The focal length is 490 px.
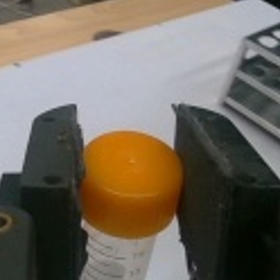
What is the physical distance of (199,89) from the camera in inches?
19.66

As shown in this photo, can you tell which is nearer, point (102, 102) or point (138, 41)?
point (102, 102)

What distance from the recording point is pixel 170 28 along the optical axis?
1.931 ft

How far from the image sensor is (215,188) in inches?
3.33

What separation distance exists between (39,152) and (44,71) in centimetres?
38.9

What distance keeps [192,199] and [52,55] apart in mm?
413

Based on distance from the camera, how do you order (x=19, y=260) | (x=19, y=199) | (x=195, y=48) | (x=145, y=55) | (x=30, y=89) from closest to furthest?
(x=19, y=260)
(x=19, y=199)
(x=30, y=89)
(x=145, y=55)
(x=195, y=48)

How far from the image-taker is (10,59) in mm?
503

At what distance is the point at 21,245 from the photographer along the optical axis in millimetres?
66

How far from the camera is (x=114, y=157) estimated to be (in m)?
0.107

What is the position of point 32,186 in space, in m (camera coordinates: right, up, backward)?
(-0.017, -0.007, -0.077)

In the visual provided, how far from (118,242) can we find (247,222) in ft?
0.104

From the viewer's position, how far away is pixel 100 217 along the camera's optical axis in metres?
0.100

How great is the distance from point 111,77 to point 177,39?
0.407 ft

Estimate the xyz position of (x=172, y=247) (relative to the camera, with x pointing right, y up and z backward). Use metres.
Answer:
(0.021, -0.073, -0.341)

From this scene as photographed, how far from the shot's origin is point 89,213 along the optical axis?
0.332 ft

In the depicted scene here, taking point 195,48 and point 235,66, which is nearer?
point 235,66

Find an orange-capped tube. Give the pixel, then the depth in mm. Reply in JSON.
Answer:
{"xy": [125, 208], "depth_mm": 98}
